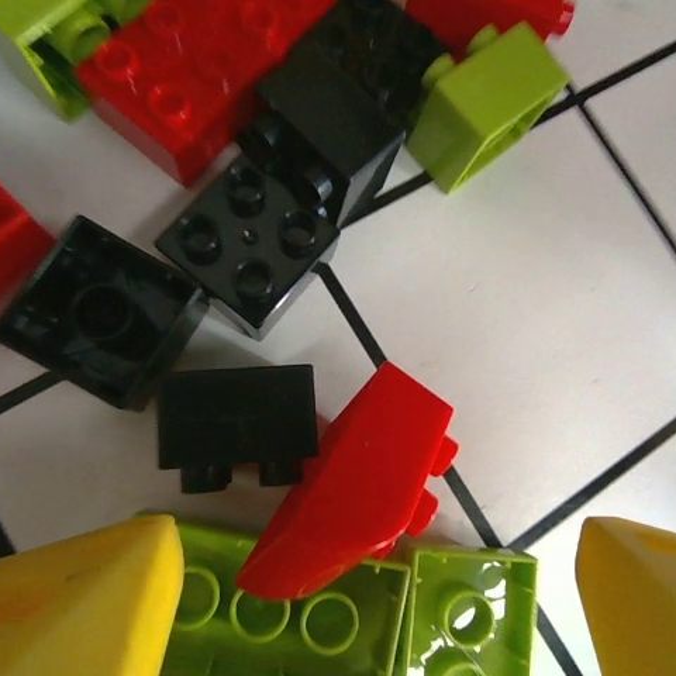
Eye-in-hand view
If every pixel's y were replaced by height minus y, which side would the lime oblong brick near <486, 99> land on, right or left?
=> Right.
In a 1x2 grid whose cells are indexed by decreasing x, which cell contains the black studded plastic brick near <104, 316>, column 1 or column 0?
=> Column 1.
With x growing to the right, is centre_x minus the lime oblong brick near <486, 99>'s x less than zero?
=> Yes.
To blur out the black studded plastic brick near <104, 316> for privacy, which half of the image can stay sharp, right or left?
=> Right.
